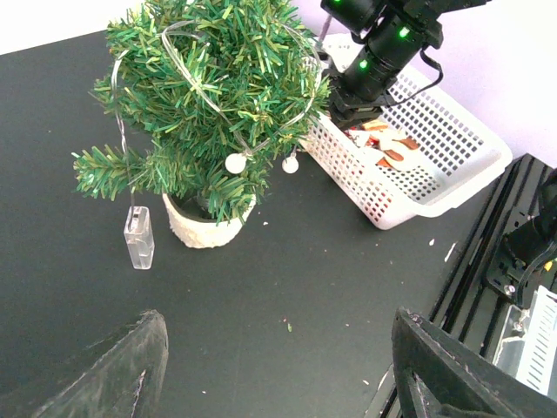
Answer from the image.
| depth order the tree at pixel x=216, y=96 vs the surface at x=110, y=259 - farther | The surface at x=110, y=259 |
| the surface at x=179, y=323 distance from lens | 0.359 metres |
| the surface at x=117, y=401 z-depth | 0.068 metres |
